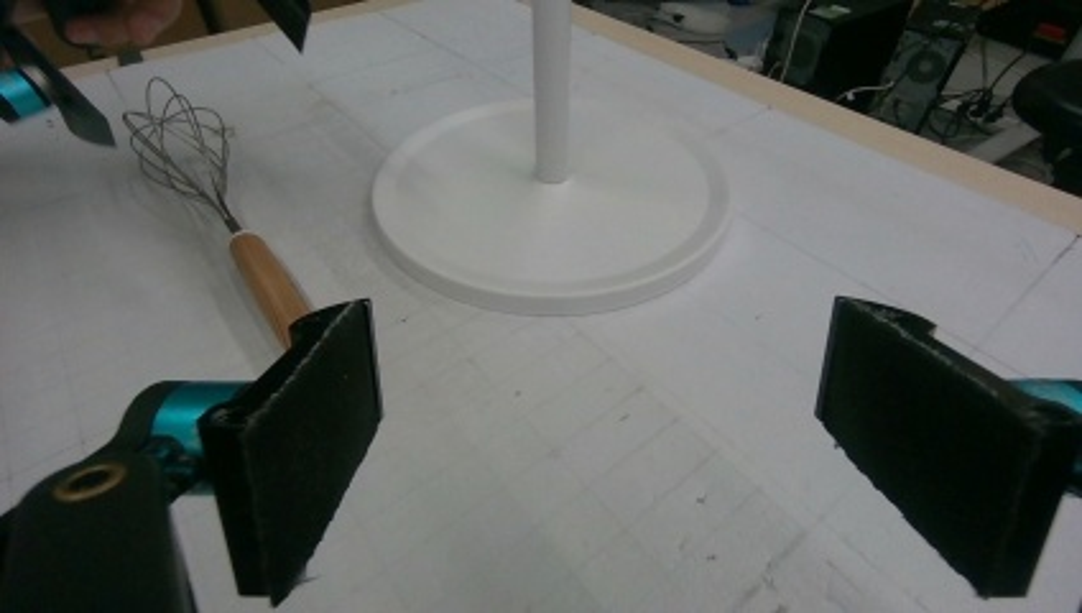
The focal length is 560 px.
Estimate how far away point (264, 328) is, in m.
0.26
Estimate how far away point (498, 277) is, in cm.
26.4
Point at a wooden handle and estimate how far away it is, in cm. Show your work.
Position in the image: (284, 302)
Edges: (253, 295), (287, 273)
Apparent size = sqrt((287 - 253)**2 + (295 - 273)**2) = 40 px
True size ~ 1.7 cm
Depth = focal length * true size / apparent size = 560 * 1.7 / 40 = 23.8 cm
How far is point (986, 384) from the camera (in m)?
0.07
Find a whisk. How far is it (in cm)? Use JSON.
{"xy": [177, 131], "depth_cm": 39.2}
